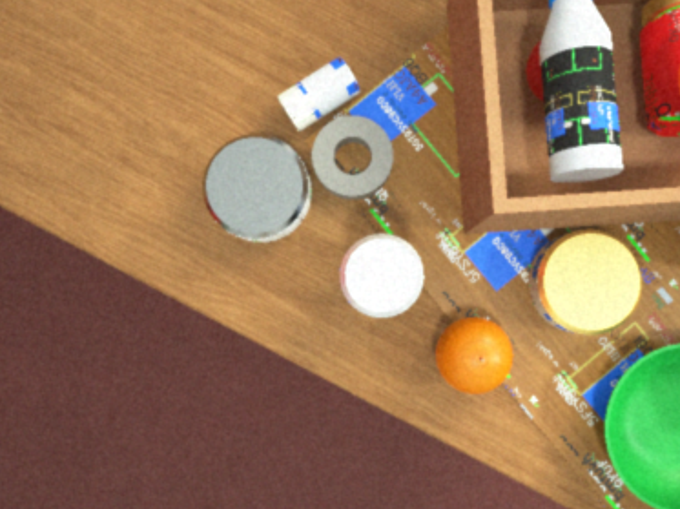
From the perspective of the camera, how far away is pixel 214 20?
518 mm

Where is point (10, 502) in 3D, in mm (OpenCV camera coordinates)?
(-616, 466, 1112)

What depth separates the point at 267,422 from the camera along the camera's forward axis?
1098mm

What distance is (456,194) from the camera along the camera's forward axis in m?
0.493

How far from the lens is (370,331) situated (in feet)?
1.608

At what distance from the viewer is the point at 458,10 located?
452 millimetres

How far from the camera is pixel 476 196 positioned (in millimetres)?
423

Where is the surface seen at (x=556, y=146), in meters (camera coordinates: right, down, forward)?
(0.151, -0.075, 0.394)

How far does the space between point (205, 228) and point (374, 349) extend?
0.178 metres

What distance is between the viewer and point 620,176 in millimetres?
483

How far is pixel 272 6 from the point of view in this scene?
0.517 metres

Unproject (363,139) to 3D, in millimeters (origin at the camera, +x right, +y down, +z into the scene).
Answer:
(21, -95, 481)

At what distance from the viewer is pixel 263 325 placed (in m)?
0.495
